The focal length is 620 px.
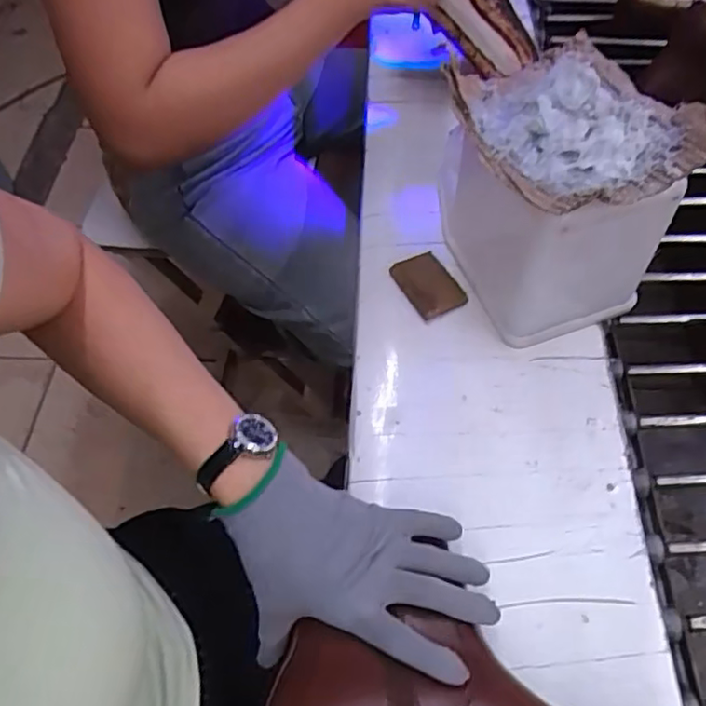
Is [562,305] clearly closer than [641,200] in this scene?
No

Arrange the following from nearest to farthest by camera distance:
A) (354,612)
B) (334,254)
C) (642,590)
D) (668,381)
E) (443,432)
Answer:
(354,612)
(642,590)
(443,432)
(668,381)
(334,254)

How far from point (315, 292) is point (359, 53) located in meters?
0.486

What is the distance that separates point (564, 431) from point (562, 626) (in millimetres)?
154

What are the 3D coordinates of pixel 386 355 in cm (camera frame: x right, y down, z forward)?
(3.3, 0.1, 56.4)

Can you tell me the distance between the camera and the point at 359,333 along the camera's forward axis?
0.585 meters

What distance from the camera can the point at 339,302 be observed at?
758 mm

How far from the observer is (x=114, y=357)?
38.7 cm

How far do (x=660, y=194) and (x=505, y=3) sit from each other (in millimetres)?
391

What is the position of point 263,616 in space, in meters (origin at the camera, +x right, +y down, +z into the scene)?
(-0.055, 0.169, 0.411)

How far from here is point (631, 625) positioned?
43.1 centimetres

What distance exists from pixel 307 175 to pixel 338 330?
0.765 feet

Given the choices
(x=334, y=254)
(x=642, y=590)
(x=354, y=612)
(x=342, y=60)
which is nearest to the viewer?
(x=354, y=612)

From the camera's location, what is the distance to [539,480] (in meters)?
0.493

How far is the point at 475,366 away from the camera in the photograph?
0.550m

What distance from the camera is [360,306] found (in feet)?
1.975

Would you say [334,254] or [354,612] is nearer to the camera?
[354,612]

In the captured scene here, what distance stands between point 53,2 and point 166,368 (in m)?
0.346

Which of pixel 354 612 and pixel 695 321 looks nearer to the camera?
pixel 354 612

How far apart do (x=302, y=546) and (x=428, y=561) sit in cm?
8.5

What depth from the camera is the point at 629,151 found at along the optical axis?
43.1 centimetres

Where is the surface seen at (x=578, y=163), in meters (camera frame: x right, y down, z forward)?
(0.165, -0.138, 0.427)

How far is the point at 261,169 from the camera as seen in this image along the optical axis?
824mm
